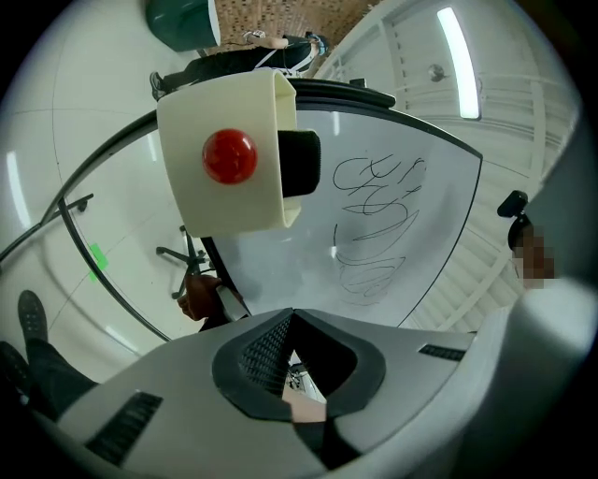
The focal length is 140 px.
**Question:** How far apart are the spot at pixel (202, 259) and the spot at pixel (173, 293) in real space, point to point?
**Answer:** About 39.6 cm, straight-line.

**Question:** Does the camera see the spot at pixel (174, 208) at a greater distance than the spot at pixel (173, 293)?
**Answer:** Yes.

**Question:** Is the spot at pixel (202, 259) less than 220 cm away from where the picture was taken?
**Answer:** Yes.

